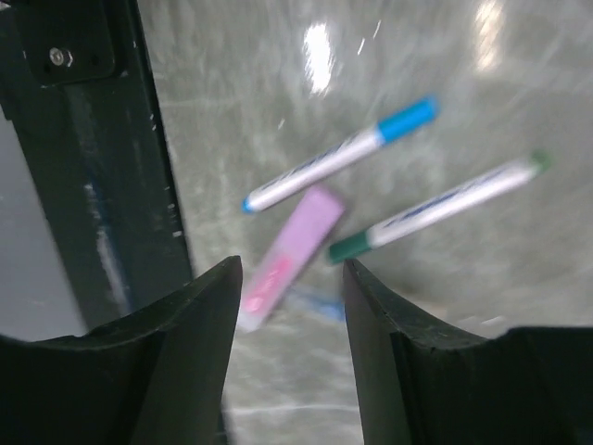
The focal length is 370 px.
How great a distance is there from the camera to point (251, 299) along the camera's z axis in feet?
0.79

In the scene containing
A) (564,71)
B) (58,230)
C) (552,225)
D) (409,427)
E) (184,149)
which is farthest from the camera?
(58,230)

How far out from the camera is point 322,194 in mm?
201

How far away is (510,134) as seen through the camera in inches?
7.08

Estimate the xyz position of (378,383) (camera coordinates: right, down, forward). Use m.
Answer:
(0.016, 0.036, 0.080)

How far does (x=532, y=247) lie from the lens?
193mm

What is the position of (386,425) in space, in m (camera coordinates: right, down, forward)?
(0.017, 0.043, 0.075)

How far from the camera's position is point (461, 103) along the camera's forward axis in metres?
0.18

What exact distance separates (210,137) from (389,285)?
0.14 meters

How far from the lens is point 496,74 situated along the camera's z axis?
174 millimetres

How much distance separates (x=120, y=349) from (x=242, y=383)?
25.7 cm

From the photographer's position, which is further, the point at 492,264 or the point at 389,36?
the point at 492,264

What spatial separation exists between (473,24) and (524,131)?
57mm

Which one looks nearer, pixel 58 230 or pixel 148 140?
pixel 148 140

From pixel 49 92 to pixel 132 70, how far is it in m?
0.07

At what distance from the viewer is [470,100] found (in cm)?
18.0

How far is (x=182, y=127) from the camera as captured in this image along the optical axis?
0.760 ft
